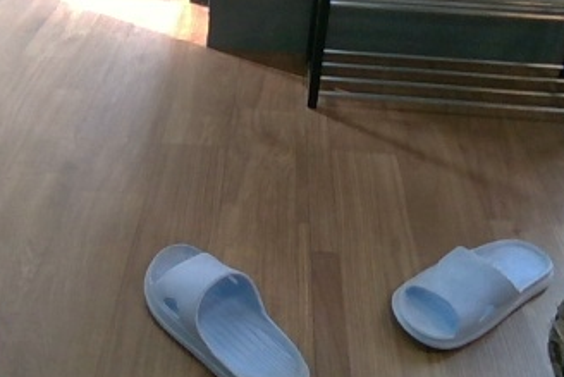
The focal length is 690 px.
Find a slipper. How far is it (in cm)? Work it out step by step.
Location: (210, 309)
Edge pixels: (198, 359), (257, 292)
Size in pixels = sqrt((257 - 198)**2 + (359 - 292)**2) = 89 px
Real size ~ 9.8 cm
Depth = focal length * real size / size in pixels = 690 * 9.8 / 89 = 76.0 cm
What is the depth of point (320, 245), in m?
0.879
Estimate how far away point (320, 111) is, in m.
1.174
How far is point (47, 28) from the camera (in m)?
1.462
